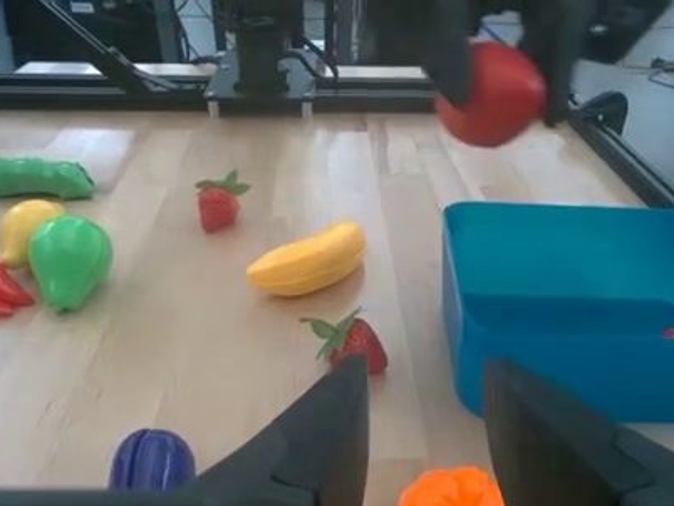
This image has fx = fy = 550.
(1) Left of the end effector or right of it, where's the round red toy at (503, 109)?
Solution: Right.
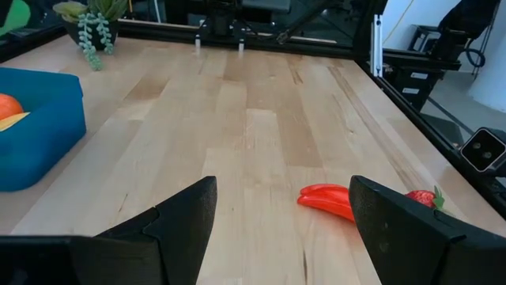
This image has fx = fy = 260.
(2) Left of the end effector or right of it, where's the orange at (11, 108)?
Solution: Left.
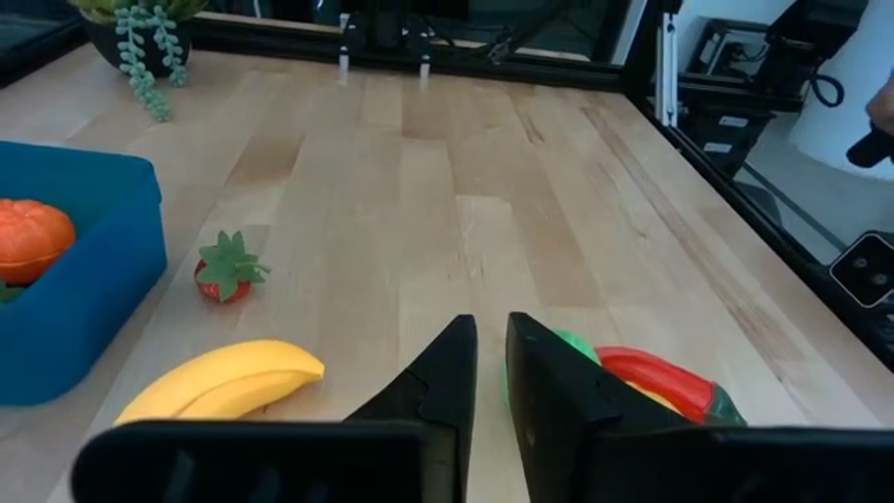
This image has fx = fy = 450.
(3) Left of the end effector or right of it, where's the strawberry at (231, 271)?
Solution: Left.
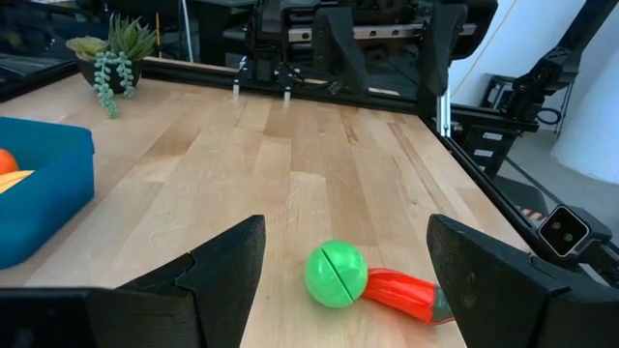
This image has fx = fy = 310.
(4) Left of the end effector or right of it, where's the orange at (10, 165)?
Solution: Left.
